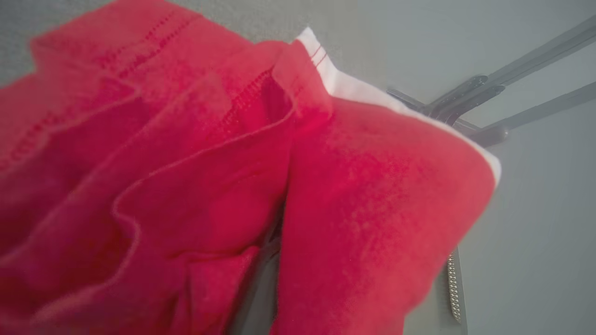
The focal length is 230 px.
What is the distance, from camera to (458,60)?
51.4cm

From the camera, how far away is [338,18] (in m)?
0.203

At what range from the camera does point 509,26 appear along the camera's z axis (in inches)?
16.97

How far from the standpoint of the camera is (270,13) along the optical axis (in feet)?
0.560

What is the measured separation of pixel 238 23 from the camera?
15.5 cm
